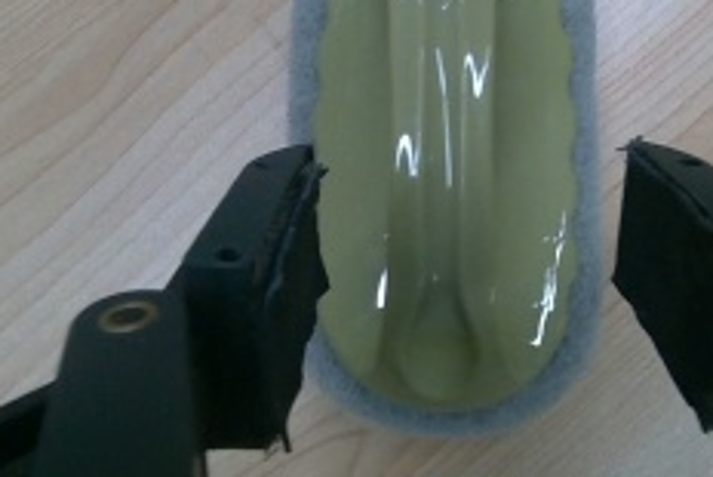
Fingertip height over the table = 2.7 inches.
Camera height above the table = 7.2 inches.
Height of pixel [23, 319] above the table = 0.0 inches.
